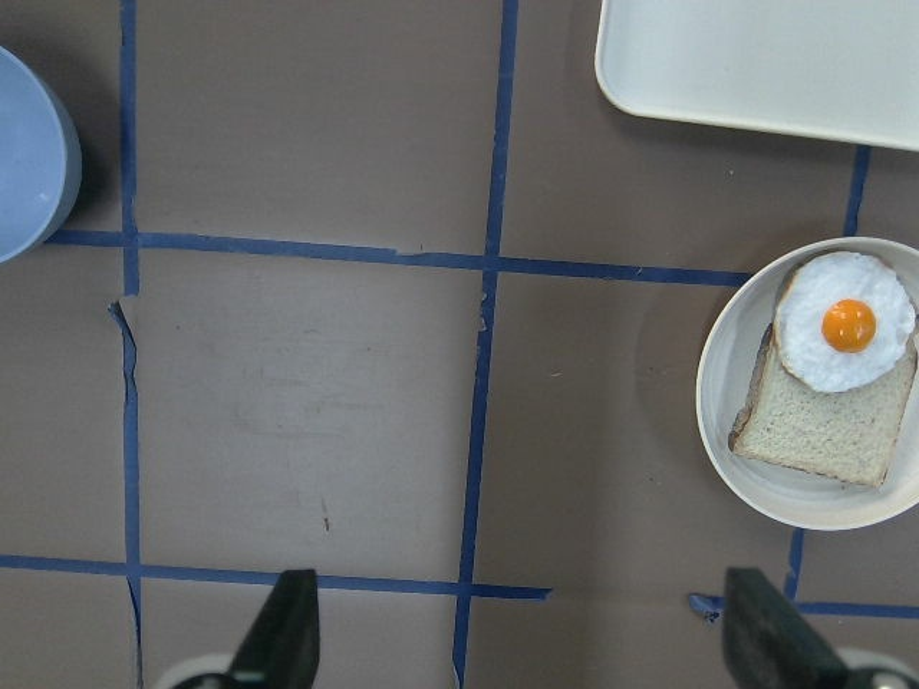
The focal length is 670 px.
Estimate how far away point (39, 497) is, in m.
0.47
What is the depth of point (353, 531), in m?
0.47
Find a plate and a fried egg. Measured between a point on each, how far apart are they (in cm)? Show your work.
Plate: pixel (799, 498), depth ~ 46.2 cm
Fried egg: pixel (843, 312), depth ~ 42.3 cm
Difference in the image plane ~ 12.8 cm
Depth difference = 46.2 - 42.3 = 3.9 cm
Straight-line distance = sqrt(difference in the image plane**2 + depth difference**2) = sqrt(12.8**2 + 3.9**2) = 13.4 cm
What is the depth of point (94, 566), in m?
0.48
